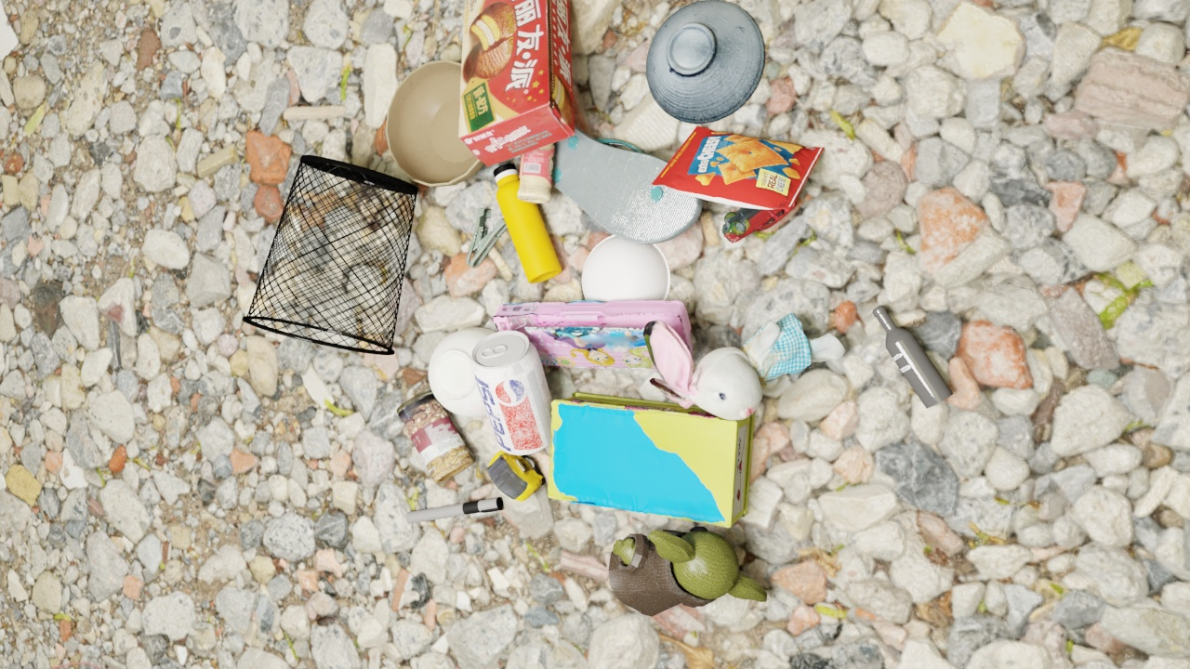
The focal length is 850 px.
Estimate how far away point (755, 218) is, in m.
0.899
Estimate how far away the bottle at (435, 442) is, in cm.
107.4
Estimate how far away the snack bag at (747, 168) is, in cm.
89.4
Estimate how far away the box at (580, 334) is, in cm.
97.5
